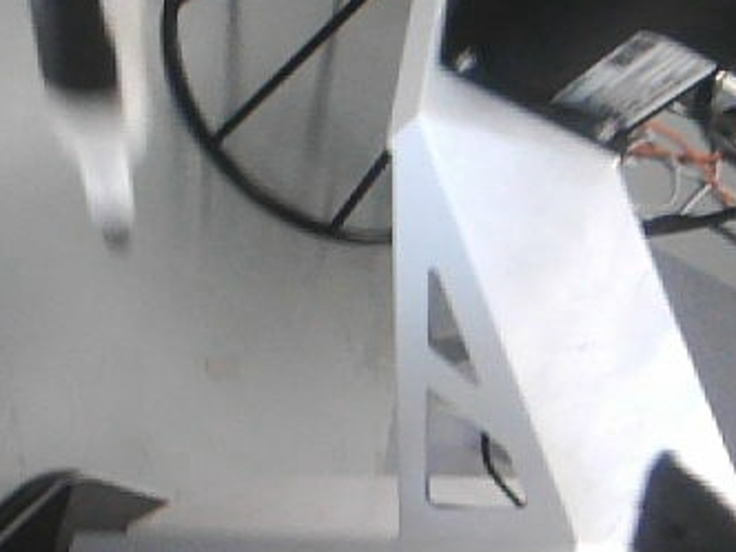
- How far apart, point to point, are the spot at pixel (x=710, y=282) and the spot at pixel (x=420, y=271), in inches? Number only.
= 51.2
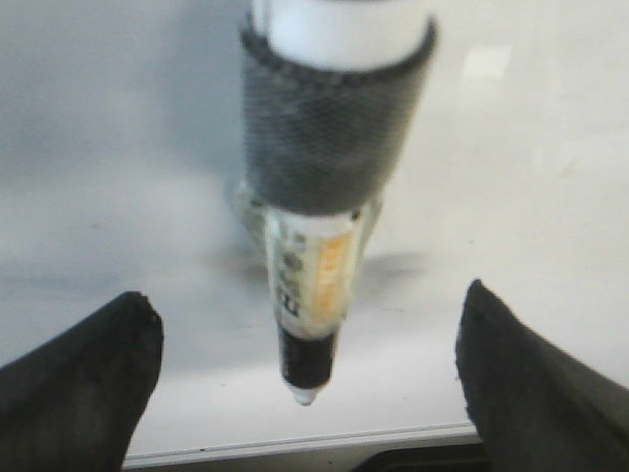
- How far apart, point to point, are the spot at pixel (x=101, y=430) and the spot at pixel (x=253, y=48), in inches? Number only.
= 2.8
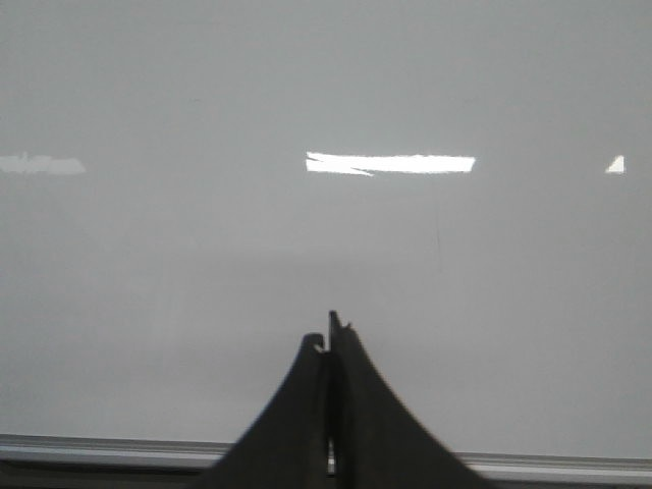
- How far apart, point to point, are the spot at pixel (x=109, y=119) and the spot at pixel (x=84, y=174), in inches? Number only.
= 1.7
